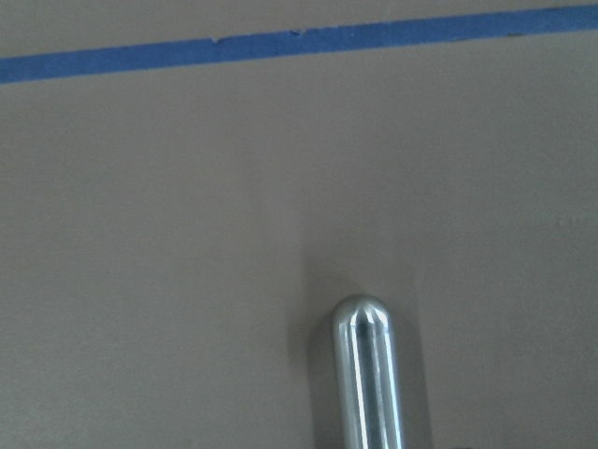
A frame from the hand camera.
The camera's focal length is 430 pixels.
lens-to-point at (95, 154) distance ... 17.3 cm.
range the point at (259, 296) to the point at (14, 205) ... 10.5 cm.
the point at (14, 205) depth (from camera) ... 17.4 cm.
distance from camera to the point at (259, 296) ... 18.1 cm.
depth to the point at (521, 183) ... 18.0 cm.
